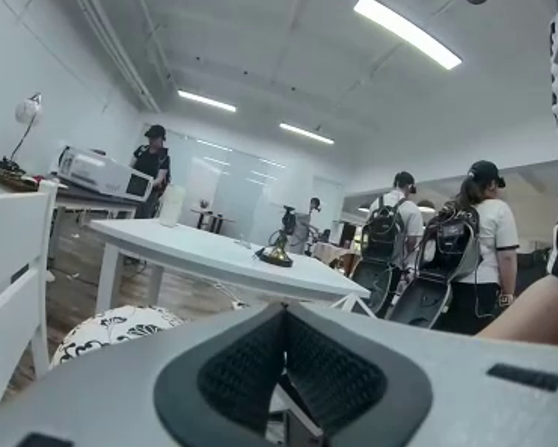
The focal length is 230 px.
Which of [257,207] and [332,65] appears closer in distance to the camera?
[332,65]

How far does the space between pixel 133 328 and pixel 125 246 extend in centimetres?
45.9

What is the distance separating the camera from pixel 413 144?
375.4 cm

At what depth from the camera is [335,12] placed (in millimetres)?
2179

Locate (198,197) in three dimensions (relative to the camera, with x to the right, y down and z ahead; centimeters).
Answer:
(-186.5, -58.6, 505.8)

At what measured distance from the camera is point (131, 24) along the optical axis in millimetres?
2605

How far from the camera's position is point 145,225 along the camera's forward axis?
0.828m

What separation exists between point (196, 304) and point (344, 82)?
168.35 inches

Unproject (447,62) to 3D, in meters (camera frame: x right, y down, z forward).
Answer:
(1.652, -1.512, 1.560)

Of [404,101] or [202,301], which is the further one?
[404,101]

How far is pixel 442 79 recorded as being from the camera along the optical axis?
271.8 centimetres

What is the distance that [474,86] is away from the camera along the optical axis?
244.6 centimetres

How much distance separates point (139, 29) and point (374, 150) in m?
5.479

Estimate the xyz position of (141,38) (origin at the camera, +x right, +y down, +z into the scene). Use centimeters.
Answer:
(-261.5, -334.3, 300.5)

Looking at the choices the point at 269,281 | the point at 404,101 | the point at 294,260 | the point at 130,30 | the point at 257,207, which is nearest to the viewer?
the point at 269,281

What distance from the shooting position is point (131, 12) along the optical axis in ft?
7.706

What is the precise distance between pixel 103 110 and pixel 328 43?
13.772 ft

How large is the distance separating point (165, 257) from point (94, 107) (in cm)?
433.2

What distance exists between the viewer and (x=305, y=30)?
2650mm

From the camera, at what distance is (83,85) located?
2548 mm

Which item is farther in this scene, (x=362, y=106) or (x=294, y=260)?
(x=362, y=106)

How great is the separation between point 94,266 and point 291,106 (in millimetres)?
4688

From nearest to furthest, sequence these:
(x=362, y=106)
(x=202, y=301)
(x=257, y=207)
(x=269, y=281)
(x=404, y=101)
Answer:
(x=269, y=281), (x=202, y=301), (x=404, y=101), (x=362, y=106), (x=257, y=207)
